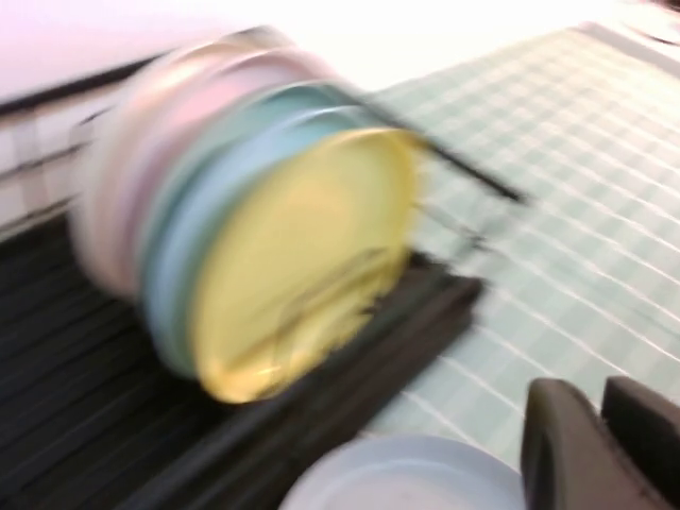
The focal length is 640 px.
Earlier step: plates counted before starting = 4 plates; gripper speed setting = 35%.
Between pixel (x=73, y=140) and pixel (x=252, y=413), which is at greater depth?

Looks like pixel (x=73, y=140).

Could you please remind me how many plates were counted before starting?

4 plates

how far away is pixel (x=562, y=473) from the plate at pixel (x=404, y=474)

Roughly 35.0 cm in a straight line.

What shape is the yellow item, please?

It is round and flat, like a disc.

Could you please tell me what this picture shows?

The picture shows a blurry view of several pastel-coloured plates standing upright in a black dish rack, with another plate lying on a pale green checked surface.

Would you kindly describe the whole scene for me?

A black rack holds a row of upright plates in soft colours such as pink, green, blue and yellow. It stands on a pale green surface with a white grid pattern, and a pale plate lies near the bottom edge. Dark gripper fingers are visible in the lower right corner, and the image is rather blurry.

